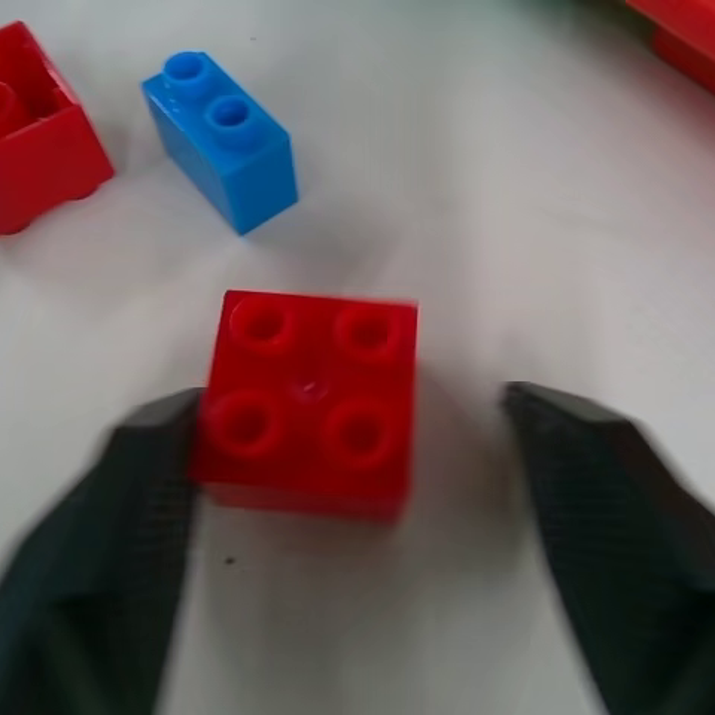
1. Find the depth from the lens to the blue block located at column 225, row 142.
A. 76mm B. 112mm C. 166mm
B.
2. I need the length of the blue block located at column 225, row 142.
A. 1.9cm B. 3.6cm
B.
